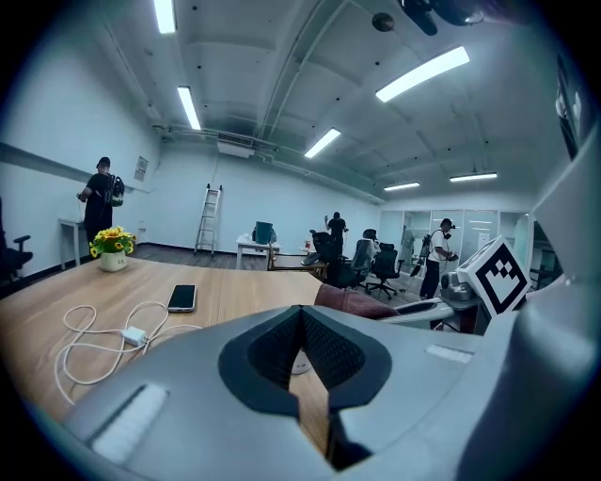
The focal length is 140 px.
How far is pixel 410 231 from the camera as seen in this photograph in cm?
450.4

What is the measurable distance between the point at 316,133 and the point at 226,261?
13.036 feet

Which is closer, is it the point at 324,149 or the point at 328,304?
the point at 328,304

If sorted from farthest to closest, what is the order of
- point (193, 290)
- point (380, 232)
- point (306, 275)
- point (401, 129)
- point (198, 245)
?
1. point (380, 232)
2. point (198, 245)
3. point (401, 129)
4. point (306, 275)
5. point (193, 290)

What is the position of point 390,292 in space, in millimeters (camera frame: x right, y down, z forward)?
(1927, 1117, 2658)

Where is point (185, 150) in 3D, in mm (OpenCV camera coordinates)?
(-3201, -2505, 2887)

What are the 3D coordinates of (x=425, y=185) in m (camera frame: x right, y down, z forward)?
(4.590, -1.975, 4.013)

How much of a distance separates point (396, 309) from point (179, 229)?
4433 millimetres

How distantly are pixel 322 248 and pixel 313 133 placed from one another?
3.272 metres

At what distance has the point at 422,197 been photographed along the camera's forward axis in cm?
412.3

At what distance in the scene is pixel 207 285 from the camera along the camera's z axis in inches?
19.10

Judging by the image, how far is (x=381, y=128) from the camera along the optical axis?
2.588 metres

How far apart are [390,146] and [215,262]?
5.455m

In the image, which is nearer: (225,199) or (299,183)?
(225,199)

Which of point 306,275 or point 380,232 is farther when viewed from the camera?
point 380,232

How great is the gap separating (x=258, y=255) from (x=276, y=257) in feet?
8.704

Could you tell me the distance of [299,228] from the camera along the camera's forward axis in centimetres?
442.8

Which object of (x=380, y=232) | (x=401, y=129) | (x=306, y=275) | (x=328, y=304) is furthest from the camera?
(x=380, y=232)

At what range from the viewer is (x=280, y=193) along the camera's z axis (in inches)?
161.95

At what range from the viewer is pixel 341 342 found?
6.6 cm

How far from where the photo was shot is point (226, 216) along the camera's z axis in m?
3.571

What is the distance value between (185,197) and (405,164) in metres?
6.687

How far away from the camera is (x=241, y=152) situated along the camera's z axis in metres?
3.176
